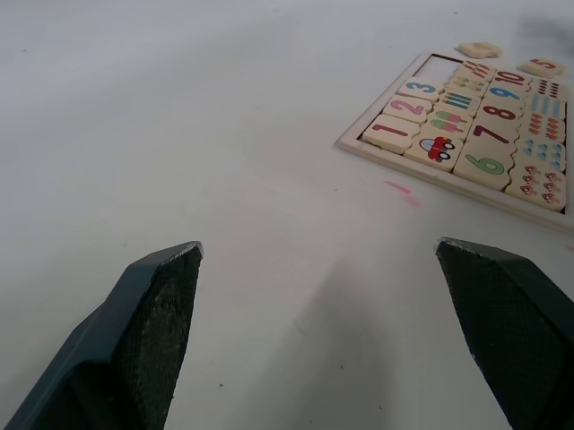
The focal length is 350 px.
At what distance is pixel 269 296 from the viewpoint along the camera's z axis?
5.21 inches

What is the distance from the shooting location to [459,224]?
16.7 centimetres

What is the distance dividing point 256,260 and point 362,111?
0.143 metres

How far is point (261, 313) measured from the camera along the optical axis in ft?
0.416

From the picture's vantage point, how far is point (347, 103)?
0.805 ft

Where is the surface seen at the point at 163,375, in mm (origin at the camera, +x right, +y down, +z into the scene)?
(-25, 33, 72)

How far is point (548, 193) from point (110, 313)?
0.210 m

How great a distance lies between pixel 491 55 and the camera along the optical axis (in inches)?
13.49

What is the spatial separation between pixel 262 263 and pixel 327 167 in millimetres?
73

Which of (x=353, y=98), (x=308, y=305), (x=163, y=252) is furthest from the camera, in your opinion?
(x=353, y=98)

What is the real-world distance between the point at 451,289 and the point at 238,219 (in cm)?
9.4

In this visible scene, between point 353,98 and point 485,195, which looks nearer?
point 485,195

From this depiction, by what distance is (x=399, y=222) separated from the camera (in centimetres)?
16.5

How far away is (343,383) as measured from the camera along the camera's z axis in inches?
4.39

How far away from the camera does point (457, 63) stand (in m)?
0.320

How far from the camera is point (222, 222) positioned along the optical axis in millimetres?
157

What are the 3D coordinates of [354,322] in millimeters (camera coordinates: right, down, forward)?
(24, 39, 127)

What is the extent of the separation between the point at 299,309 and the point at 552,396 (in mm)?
80

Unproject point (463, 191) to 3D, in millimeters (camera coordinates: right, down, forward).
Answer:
(92, -13, 184)

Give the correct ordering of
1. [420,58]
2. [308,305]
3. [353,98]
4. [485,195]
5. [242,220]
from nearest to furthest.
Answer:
1. [308,305]
2. [242,220]
3. [485,195]
4. [353,98]
5. [420,58]

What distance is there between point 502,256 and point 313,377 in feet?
0.221

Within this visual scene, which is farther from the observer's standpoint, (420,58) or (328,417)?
(420,58)
